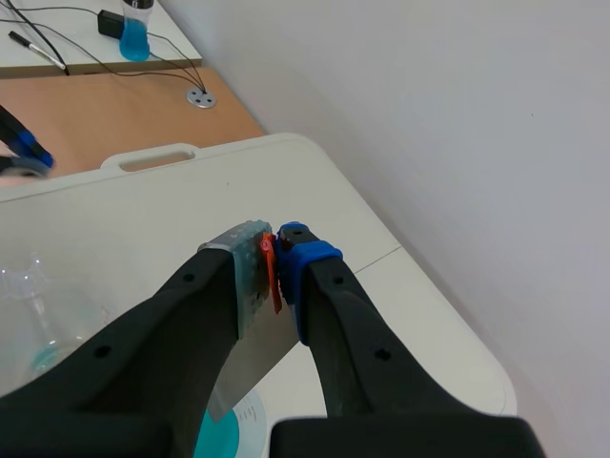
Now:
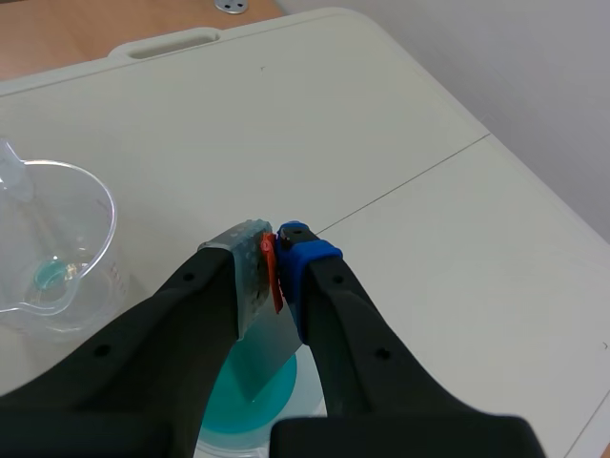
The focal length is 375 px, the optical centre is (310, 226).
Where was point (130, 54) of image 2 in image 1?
[119, 164]
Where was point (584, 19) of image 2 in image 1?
[468, 169]
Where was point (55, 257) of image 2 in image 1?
[52, 342]
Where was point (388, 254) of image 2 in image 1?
hidden
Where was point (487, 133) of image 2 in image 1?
[399, 245]
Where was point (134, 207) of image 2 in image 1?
[117, 301]
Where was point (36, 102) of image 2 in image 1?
[41, 206]
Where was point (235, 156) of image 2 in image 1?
hidden
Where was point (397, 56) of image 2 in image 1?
[335, 178]
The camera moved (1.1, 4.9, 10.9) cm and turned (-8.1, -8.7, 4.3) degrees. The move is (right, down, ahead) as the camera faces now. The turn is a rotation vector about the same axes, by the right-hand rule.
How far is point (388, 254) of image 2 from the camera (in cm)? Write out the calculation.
Match in image 1: hidden, so can't triangulate
Depth by eye ≈ 33.8 cm
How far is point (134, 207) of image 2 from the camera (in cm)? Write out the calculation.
Match in image 1: (117, 301)
Lens distortion: small
With the camera's turn undone = (117, 301) rotated by (8.1, 8.7, -4.3) degrees = (191, 255)
Shift in x = 191 − 134 = 57 px
Pixels from centre = 191 − 310 = -119 px
Depth = (focal length × move right − pixels from centre × move ahead) ÷ shift = (375 × 1.1 − (-119) × 10.9) ÷ 57 = (412.5 − (-1297.1)) ÷ 57 = 1709.6 ÷ 57 = 30.0 cm
